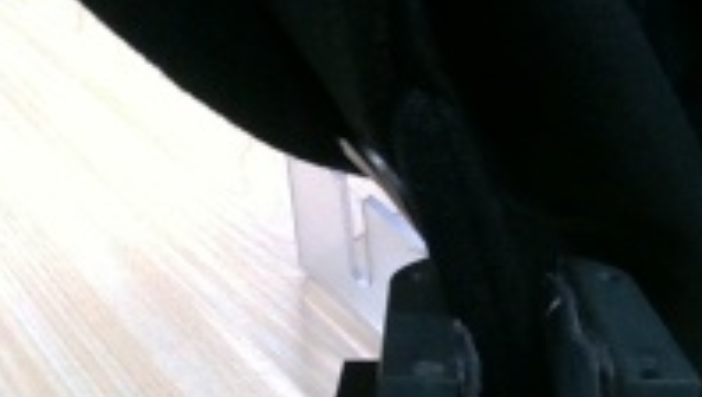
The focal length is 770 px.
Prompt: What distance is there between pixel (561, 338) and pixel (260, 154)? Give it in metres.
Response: 0.255 m

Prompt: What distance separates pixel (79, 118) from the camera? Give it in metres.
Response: 0.351 m

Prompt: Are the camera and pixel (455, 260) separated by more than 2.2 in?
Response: yes

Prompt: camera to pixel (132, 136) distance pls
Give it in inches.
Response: 13.5 in

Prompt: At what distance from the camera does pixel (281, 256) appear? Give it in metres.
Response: 0.292 m

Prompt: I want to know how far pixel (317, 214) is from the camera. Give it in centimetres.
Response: 25.4 cm

